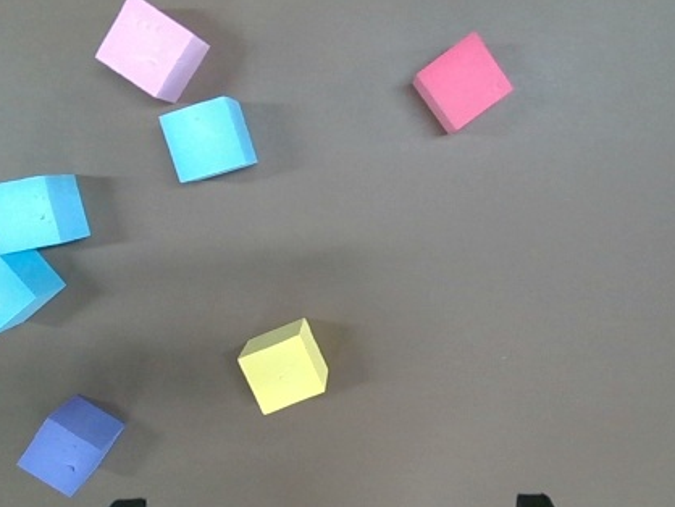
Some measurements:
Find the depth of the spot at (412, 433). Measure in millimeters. ~635 millimetres
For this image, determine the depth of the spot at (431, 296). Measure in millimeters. ~612 millimetres
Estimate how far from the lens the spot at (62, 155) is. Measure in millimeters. ~615 millimetres
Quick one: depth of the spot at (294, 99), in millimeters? ~593 millimetres
